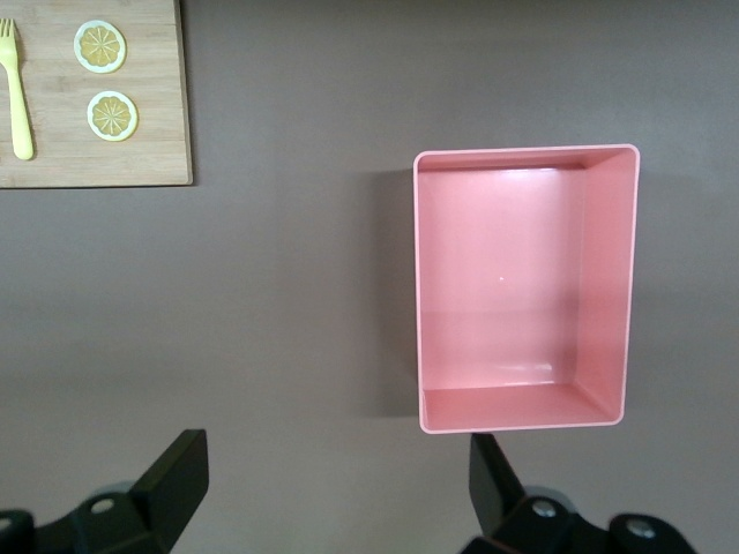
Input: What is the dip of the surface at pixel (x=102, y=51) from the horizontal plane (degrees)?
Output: About 1°.
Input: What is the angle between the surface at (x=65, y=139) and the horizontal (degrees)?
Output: About 1°.
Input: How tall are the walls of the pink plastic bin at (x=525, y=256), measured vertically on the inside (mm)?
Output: About 92 millimeters.
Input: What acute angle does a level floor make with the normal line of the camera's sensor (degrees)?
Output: About 80°.
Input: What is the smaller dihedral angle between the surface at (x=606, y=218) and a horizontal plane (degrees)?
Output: About 85°.
